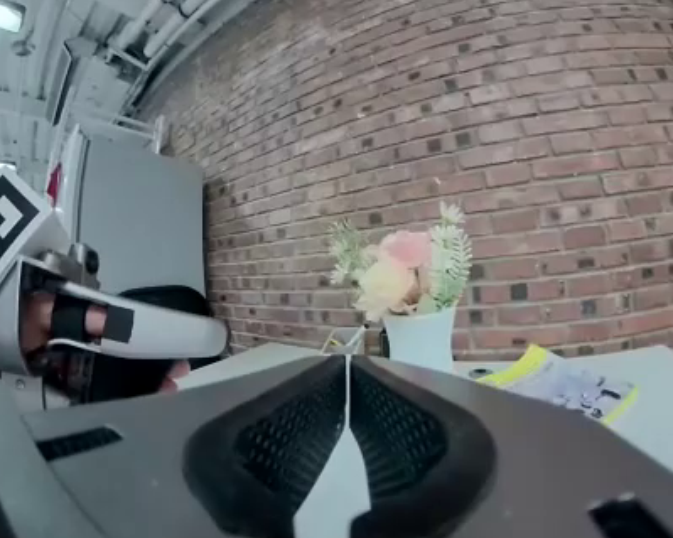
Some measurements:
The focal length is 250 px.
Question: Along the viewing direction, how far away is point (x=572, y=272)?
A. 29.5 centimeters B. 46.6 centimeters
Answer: B. 46.6 centimeters

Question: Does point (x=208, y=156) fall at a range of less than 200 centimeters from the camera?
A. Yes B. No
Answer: A. Yes

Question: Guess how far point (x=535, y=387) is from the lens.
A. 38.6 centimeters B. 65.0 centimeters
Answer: A. 38.6 centimeters

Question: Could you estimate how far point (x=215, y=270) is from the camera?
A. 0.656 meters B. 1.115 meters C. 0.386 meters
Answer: B. 1.115 meters

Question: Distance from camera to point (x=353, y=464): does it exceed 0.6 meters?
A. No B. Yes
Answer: A. No

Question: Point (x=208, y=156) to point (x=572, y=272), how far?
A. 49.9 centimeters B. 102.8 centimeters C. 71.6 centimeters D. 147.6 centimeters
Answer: D. 147.6 centimeters

